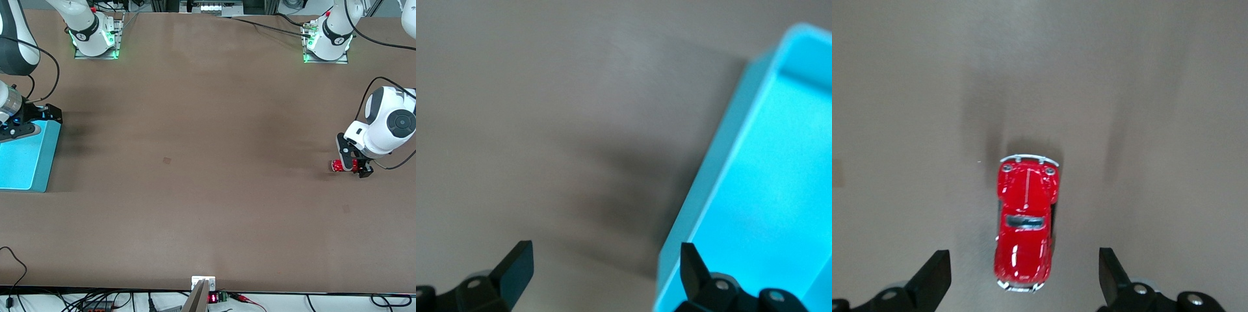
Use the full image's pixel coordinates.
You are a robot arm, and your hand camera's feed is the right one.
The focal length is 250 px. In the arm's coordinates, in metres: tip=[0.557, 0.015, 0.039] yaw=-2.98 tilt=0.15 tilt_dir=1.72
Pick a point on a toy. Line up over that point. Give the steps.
Toy: at (1024, 221)
Going straight down, the gripper lands at: (1027, 241)
Error right in the image ≈ -0.001 m
Error up in the image ≈ 0.014 m
Image right, in the arm's axes = (cos(yaw), sin(yaw)) = (cos(-2.98), sin(-2.98)) = (-0.987, -0.161)
Image up, in the arm's axes = (-sin(yaw), cos(yaw)) = (0.161, -0.987)
Move = error right · image right + error up · image up = -0.001 · (-0.987, -0.161) + 0.014 · (0.161, -0.987) = (0.003, -0.014) m
Target = tip + move = (0.557, 0.015) + (0.003, -0.014) = (0.560, 0.001) m
Distance to move = √(0.003² + (-0.014)²) = 0.014 m
Lined up already (within 0.02 m)? 0.014 < 0.02, so yes
